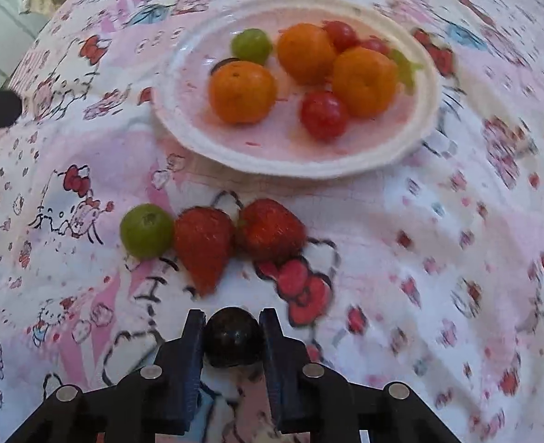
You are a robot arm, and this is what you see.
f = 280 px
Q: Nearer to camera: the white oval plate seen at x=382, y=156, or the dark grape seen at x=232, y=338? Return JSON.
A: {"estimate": "dark grape"}
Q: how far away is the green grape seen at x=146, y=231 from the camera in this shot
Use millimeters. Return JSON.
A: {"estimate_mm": 139}
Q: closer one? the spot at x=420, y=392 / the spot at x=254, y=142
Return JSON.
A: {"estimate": "spot at x=420, y=392"}
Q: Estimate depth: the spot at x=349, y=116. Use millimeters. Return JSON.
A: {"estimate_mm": 162}
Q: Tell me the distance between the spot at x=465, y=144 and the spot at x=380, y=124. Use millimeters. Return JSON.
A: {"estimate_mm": 64}
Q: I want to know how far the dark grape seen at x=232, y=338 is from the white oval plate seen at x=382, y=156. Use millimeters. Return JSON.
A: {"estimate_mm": 112}
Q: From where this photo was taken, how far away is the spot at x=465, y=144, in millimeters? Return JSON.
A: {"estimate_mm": 153}
